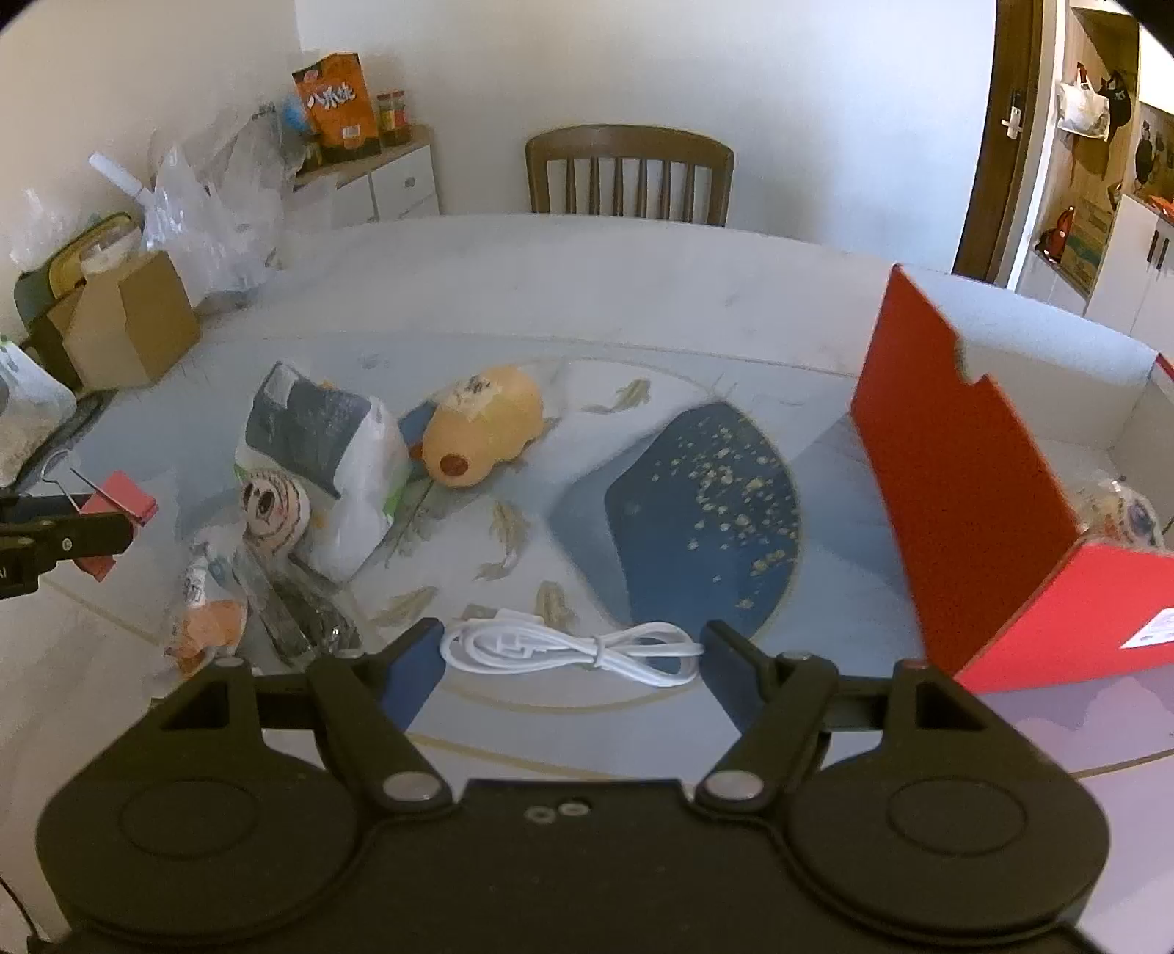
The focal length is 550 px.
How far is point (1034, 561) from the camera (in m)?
0.136
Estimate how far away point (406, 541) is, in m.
0.265
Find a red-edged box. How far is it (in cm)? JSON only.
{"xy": [992, 398], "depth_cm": 16.8}
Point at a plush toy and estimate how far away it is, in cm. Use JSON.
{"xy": [491, 415], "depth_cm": 26.7}
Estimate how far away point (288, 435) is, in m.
0.245
